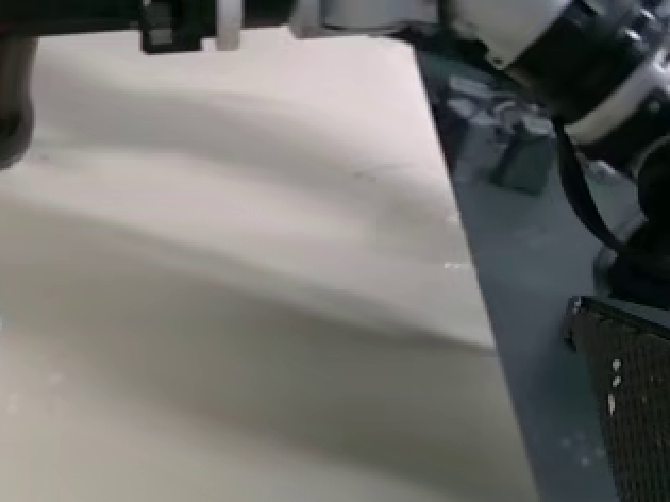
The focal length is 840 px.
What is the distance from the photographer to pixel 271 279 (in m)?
0.396

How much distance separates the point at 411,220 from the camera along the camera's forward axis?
48.2 centimetres

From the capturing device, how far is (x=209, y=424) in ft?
1.026

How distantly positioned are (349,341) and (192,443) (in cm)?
9.9

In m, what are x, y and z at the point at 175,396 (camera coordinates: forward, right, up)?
(0.318, -0.061, -0.056)

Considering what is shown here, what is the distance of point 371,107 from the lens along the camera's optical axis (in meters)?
0.596

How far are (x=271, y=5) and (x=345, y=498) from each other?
0.212m

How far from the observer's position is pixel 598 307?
0.103 m

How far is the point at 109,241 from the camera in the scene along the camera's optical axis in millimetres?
383

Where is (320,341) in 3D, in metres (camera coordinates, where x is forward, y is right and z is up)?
(0.371, -0.007, -0.040)

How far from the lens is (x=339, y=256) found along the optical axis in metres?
0.431

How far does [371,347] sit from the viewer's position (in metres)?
0.380

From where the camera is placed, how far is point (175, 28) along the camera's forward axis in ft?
1.206

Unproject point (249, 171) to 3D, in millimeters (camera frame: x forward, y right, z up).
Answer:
(473, -48, 44)

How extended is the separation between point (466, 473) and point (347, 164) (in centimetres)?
23.0

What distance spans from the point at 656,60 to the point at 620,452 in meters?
0.310

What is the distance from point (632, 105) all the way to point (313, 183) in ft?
0.572

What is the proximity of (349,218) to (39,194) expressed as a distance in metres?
0.165
